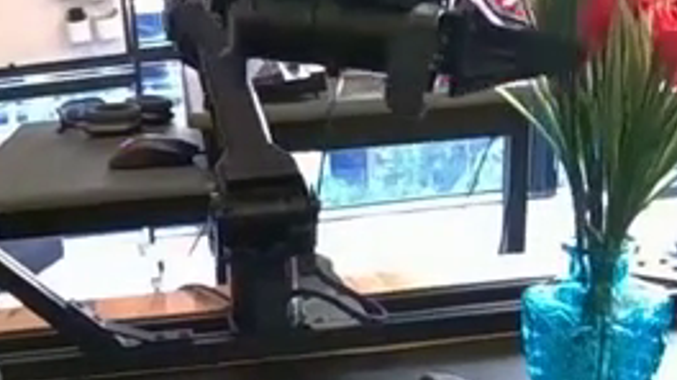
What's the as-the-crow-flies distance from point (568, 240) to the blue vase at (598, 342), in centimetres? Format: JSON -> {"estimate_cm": 6.9}
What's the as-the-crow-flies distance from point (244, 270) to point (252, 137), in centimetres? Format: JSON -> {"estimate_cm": 11.0}
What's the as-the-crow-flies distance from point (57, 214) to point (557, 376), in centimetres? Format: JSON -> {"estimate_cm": 71.1}
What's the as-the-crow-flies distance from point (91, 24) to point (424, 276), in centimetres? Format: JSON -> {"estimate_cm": 280.2}
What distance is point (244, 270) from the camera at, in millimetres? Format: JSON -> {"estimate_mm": 689}
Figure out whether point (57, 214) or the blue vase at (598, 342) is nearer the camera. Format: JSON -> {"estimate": "blue vase at (598, 342)"}
